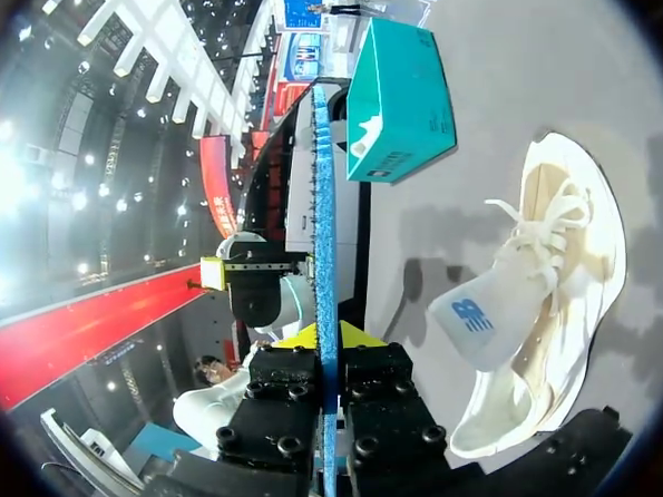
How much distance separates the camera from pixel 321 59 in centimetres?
501.0

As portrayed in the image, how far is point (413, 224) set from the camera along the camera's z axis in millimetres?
538

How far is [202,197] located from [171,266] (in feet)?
7.047

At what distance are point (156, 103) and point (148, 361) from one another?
6.065m

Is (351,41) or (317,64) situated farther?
(317,64)

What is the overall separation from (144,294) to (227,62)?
23.187 ft

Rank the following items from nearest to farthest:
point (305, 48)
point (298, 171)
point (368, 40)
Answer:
point (368, 40), point (298, 171), point (305, 48)

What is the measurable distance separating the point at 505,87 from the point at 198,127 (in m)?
7.033

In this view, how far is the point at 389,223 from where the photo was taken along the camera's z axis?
726mm

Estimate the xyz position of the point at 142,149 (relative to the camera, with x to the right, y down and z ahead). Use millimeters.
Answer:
(-4132, -2086, 3562)

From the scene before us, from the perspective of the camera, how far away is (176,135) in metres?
4.507

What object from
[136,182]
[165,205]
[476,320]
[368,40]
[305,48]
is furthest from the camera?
[305,48]

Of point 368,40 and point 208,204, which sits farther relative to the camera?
point 208,204

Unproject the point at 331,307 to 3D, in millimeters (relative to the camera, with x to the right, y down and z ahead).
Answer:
(0, 20, 81)

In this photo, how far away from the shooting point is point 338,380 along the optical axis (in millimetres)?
80

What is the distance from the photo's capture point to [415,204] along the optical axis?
52.8cm

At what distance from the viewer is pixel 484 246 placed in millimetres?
286

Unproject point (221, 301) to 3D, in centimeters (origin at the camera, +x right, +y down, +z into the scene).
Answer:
(-299.1, 146.4, 583.0)

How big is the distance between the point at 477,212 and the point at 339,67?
6.403m

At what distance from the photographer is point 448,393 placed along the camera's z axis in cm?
32.2

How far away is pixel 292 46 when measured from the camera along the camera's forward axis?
511.1cm

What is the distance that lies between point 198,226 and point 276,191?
444.8 cm

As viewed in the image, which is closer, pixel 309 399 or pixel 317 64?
pixel 309 399
